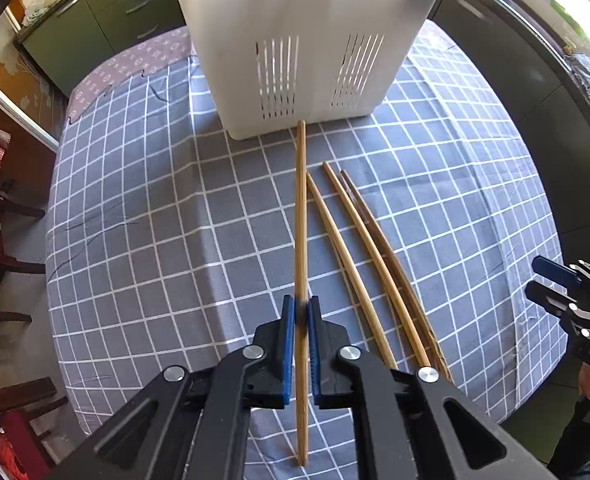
Prompt: How far away does the spot at (253, 177) sit from the point where this was shot? [centimetres] Just the number.
Response: 18.6

Prompt: How far away does the spot at (319, 114) sit from the point where this was shot? [centimetres] Just the number.
Response: 18.3

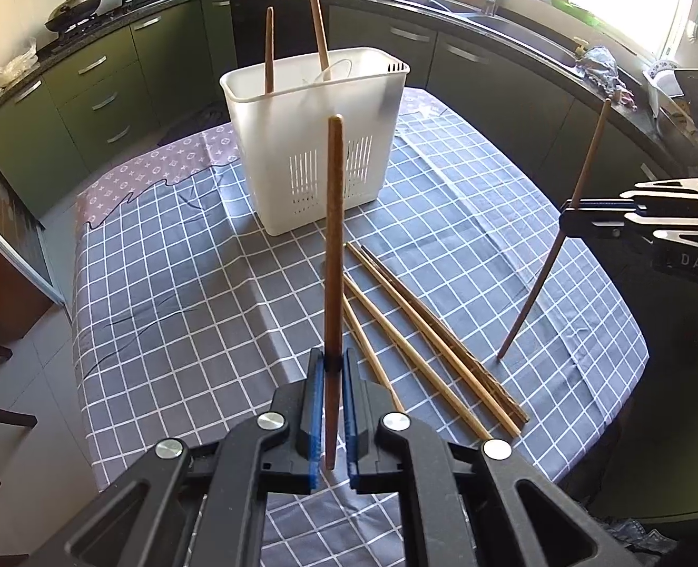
Prompt: How far away does the spot at (285, 182) sit from the point where this was shot? [centimetres] Just the number.
Response: 25.9

Prompt: How far away does the spot at (257, 38) sit from the point where this was shot? [centimetres] Just the number.
Response: 106.7

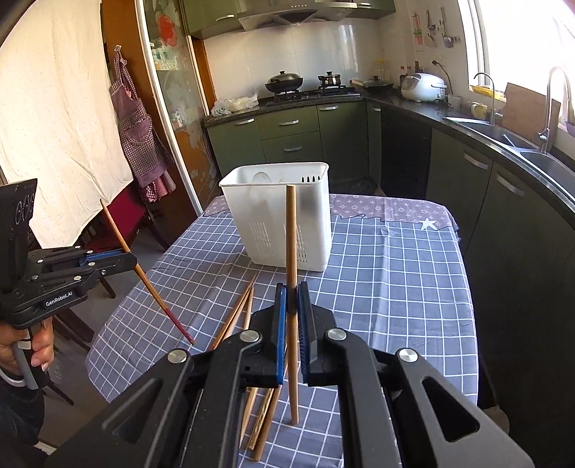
Prompt: How far away does the spot at (290, 277) sit from the point where this was shot? [centimetres] Just the number.
Response: 12.8

Prompt: How far away does the spot at (205, 76) sit from the point where this was shot? [centimetres] Just the number.
Response: 162.5

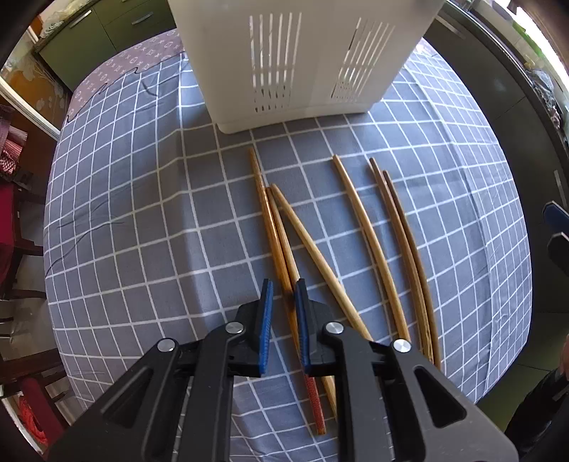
Prompt: How far away does the spot at (233, 184) sit from the point where this was shot? [centimetres] Just the number.
Response: 14.3

Prompt: How far away does the spot at (443, 86) sit from the point where this was shot? [centimetres] Just the number.
Response: 18.2

